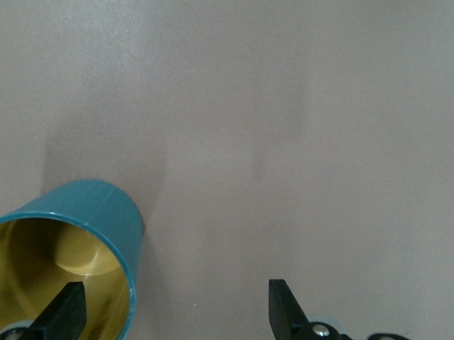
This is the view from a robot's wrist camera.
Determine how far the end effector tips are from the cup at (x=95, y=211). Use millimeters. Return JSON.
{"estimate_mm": 57}
